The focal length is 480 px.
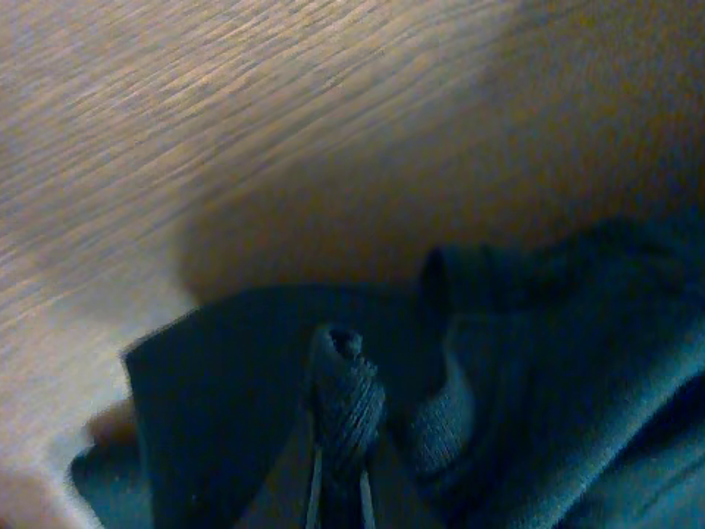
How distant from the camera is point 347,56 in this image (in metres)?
0.19

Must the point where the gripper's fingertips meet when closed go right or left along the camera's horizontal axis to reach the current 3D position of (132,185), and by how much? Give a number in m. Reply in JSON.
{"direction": "left", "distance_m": 0.087}

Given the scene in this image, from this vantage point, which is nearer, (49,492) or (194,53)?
(194,53)

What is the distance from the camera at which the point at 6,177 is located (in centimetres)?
18.5

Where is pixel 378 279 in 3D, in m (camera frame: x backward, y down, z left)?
(-0.212, 0.007, -0.011)

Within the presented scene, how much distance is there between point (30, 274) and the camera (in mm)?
195

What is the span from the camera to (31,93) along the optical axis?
17.9 cm

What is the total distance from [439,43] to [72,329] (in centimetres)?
19.5

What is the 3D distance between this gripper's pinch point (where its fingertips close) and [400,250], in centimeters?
12.4

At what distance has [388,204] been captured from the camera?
0.20 metres

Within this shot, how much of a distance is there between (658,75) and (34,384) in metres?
0.30

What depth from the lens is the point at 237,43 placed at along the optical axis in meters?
0.18

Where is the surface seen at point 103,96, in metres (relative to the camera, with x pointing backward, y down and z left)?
(-0.182, -0.065, 0.096)

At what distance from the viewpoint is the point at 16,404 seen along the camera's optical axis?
0.679 ft

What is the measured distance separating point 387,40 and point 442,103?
0.110ft

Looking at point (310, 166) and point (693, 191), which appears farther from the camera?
point (693, 191)

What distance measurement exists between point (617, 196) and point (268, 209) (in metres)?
0.16

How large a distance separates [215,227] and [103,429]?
0.11 m

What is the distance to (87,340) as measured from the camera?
0.669 feet

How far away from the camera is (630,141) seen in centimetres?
21.0

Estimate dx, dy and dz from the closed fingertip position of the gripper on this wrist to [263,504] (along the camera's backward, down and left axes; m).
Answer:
(0.035, -0.004, 0.009)

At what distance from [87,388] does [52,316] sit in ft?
0.12

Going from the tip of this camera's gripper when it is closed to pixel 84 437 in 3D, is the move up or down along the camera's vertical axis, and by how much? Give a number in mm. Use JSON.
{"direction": "down", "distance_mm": 45}

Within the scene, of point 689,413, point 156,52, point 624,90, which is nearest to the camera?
point 156,52

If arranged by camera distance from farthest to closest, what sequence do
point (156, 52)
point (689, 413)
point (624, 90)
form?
point (689, 413) → point (624, 90) → point (156, 52)

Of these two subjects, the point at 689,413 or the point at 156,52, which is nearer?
the point at 156,52

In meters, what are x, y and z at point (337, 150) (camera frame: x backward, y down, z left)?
(-0.197, -0.047, 0.006)
